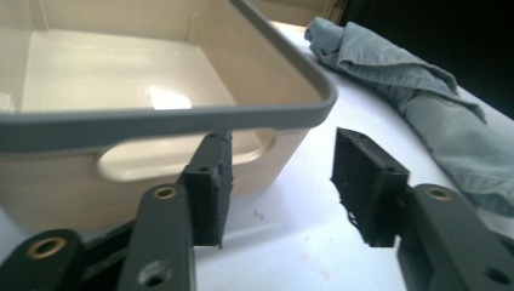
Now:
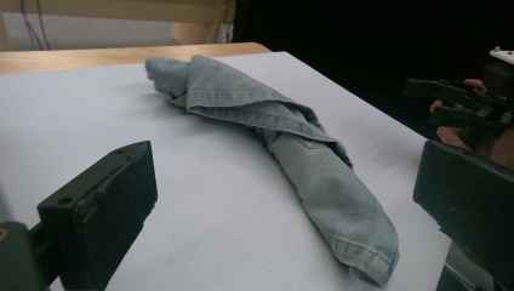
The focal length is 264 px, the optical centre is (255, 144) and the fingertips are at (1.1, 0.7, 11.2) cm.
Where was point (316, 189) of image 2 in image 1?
[452, 139]
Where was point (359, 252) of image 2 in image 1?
[500, 184]
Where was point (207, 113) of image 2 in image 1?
[352, 70]
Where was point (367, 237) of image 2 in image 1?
[510, 174]
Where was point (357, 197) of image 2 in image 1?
[498, 146]
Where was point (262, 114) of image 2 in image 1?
[404, 75]
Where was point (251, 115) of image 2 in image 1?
[392, 76]
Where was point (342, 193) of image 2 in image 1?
[481, 143]
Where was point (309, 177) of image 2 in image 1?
[446, 129]
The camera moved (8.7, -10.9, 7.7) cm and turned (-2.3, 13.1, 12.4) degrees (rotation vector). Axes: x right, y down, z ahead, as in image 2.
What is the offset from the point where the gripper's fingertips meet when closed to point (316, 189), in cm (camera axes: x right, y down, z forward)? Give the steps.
Same point in image 1: (452, 139)
Lens distortion: small
Corrected for the turn = (452, 139) rotated by (2.3, -13.1, -12.4) degrees = (366, 99)
Shift in y = 99 - 189 = -90 px
Pixels from centre = 99 - 144 = -45 px
Depth = (focal length * move down - pixels from centre * move ahead) / shift = (264 * (-10.9) - (-45) * 7.7) / (-90) = (-2877.6 - (-346.5)) / (-90) = -2531.1 / (-90) = 28.1 cm
Right of the camera = (x - centre x) * depth / focal length = (316 - 255) * 28.1 / 264 = 6.5 cm
Down from the camera = (y - centre y) * depth / focal length = (189 - 144) * 28.1 / 264 = 4.8 cm
Offset = (right, down, depth) - fingertips = (6.5, 4.8, 28.1) - (1.1, 0.7, 11.2) = (5.4, 4.1, 16.9) cm
Would the fingertips close on that exact spot? no
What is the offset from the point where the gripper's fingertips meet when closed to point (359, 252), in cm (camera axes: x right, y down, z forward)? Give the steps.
Same point in image 1: (500, 184)
Lens distortion: small
Corrected for the turn = (500, 184) rotated by (2.3, -13.1, -12.4) degrees = (407, 129)
Shift in y = 129 - 252 = -123 px
Pixels from centre = 129 - 144 = -15 px
Depth = (focal length * move down - pixels from centre * move ahead) / shift = (264 * (-10.9) - (-15) * 7.7) / (-123) = (-2877.6 - (-115.5)) / (-123) = -2762.1 / (-123) = 22.5 cm
Right of the camera ~ 8.9 cm
Down from the camera ~ 9.3 cm
Offset = (right, down, depth) - fingertips = (8.9, 9.3, 22.5) - (1.1, 0.7, 11.2) = (7.8, 8.6, 11.3) cm
Would the fingertips close on that exact spot? no
